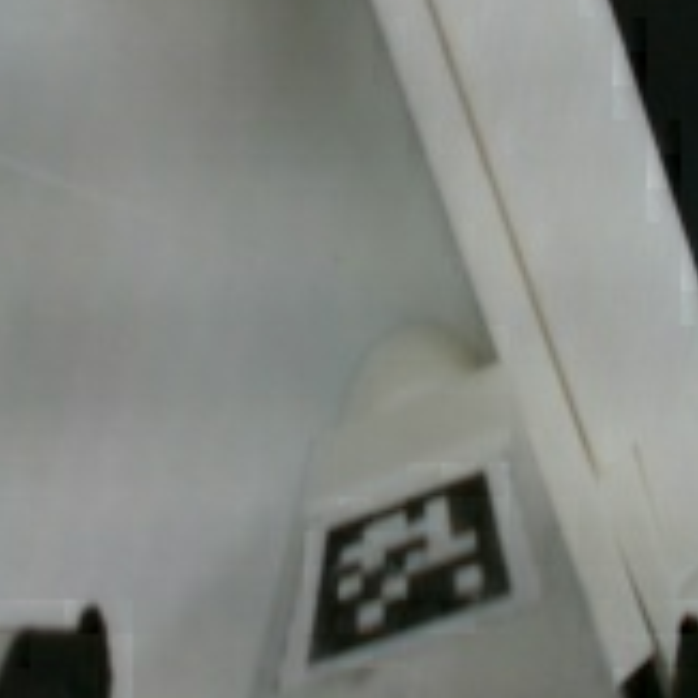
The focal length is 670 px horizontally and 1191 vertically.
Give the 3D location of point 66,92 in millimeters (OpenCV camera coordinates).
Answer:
(-53, -27, 126)

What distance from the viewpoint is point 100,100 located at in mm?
126

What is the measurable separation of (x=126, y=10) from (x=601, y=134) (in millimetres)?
83

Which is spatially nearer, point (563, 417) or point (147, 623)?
point (563, 417)

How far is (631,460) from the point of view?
0.102m

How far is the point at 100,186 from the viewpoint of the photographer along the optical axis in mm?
128

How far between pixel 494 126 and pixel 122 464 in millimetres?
82

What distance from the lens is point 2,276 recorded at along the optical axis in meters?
0.131

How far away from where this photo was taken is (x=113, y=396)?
133mm

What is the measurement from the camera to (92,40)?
0.408 feet

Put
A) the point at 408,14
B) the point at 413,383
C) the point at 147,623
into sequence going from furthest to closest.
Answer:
the point at 147,623 → the point at 413,383 → the point at 408,14

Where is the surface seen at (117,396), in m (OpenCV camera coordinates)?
(-0.045, 0.005, 0.133)

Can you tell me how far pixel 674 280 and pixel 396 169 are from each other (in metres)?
0.048

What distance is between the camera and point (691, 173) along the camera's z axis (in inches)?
4.79

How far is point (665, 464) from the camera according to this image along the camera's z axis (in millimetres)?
101

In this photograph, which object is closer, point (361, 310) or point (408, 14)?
point (408, 14)

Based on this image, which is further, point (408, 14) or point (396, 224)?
point (396, 224)

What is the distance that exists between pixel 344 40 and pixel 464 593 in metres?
0.073

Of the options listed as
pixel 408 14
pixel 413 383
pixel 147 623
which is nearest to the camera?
pixel 408 14

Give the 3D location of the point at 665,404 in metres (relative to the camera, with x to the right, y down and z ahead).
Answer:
(0.047, 0.005, 0.100)

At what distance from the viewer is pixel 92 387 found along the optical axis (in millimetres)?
133

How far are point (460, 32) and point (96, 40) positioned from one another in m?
0.069

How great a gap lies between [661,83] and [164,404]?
9.8 cm
